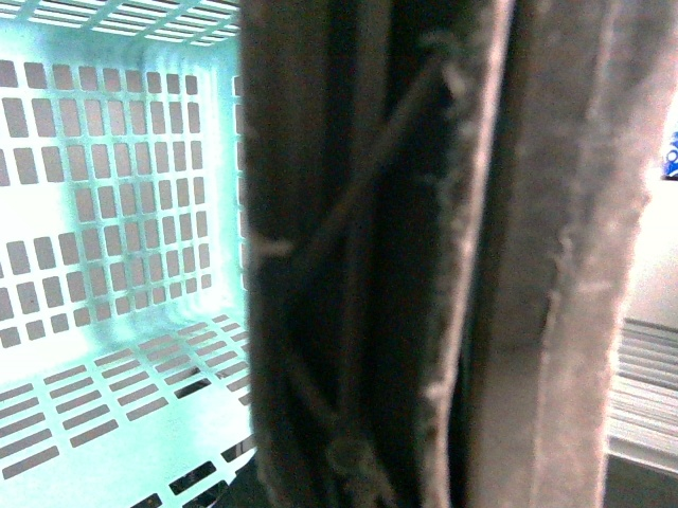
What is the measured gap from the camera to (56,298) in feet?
0.89

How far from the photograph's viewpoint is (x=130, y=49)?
0.861ft

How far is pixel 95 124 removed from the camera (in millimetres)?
262

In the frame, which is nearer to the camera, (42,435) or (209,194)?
(42,435)

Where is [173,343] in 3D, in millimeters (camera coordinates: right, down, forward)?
(-123, 63, 313)

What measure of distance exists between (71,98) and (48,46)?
0.03 m

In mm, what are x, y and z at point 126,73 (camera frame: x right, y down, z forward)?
(-134, -118, 266)

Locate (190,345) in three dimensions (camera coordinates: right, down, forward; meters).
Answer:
(-0.110, 0.064, 0.314)

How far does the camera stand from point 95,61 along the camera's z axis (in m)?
0.25

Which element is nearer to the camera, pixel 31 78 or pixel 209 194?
pixel 31 78

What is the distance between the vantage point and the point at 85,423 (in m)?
0.24

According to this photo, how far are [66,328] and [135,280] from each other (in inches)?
2.07

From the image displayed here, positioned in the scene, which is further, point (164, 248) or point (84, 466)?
point (164, 248)

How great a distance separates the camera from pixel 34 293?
0.860ft

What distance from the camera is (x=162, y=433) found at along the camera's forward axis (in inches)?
9.51

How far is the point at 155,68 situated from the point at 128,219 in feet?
0.34

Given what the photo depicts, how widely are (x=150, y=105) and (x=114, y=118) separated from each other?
0.03 metres

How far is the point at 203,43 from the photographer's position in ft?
0.94

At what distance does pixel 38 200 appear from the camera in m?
0.25

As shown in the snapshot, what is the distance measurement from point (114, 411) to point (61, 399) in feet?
0.12

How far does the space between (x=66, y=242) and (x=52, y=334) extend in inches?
2.43
